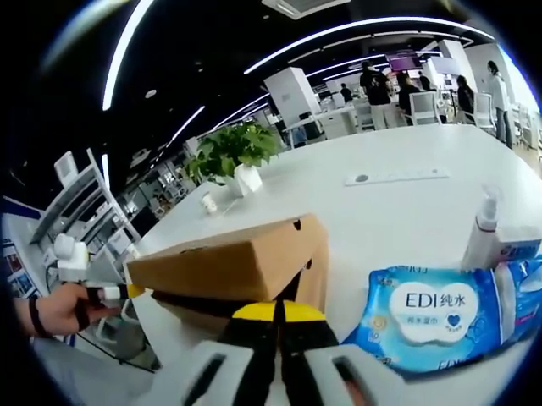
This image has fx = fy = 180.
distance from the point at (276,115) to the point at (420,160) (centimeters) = 579.4
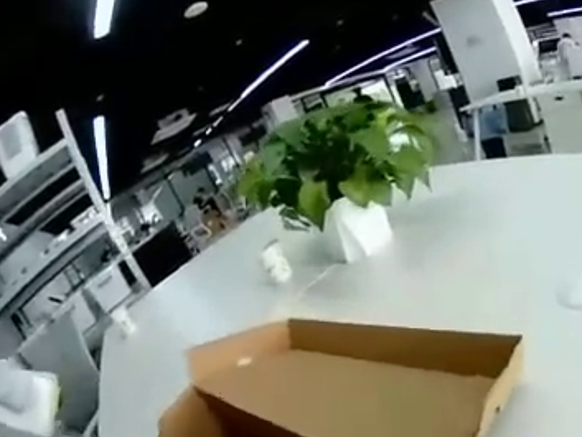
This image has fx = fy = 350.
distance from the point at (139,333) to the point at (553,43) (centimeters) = 666.2
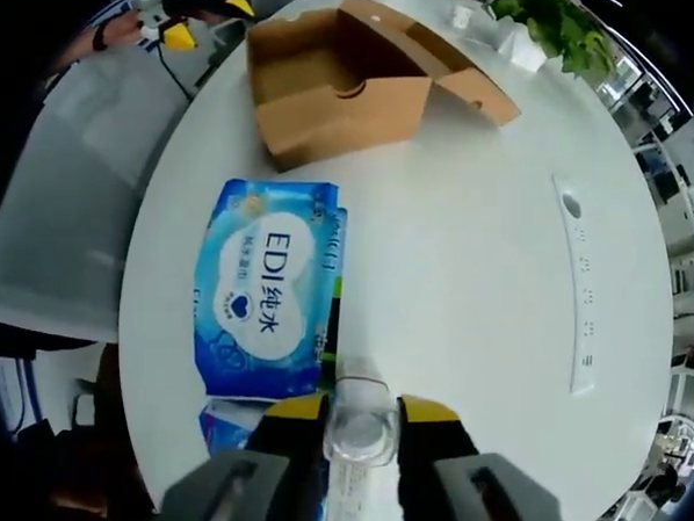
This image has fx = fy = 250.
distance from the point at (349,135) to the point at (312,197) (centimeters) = 8.3
